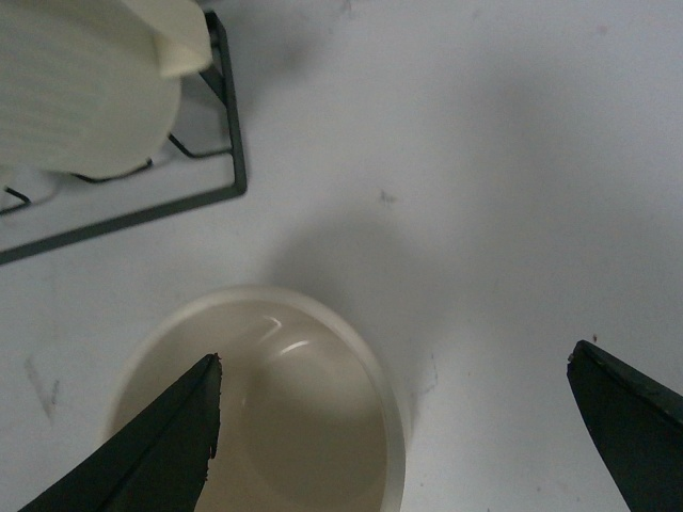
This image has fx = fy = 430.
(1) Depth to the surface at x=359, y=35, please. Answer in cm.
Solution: 26.1 cm
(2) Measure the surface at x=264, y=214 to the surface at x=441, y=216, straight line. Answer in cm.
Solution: 9.8 cm
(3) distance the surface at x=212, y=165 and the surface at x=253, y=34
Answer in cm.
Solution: 10.1 cm
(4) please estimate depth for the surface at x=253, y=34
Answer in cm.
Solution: 28.1 cm
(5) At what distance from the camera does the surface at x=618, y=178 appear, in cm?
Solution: 20.5 cm
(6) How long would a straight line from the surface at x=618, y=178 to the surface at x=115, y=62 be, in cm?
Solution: 22.3 cm
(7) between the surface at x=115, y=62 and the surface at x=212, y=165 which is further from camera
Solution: The surface at x=212, y=165
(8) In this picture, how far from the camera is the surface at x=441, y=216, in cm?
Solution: 21.8 cm
